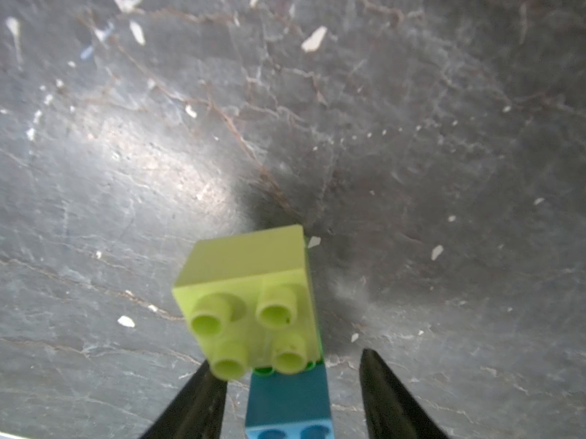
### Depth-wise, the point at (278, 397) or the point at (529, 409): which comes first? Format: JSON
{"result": "point at (278, 397)"}

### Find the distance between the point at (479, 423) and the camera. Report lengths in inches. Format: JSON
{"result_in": 6.6}

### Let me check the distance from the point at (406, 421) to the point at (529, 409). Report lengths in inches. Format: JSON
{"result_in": 7.1}

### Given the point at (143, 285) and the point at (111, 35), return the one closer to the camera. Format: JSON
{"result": "point at (111, 35)"}

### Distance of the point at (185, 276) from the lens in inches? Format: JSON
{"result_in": 2.4}

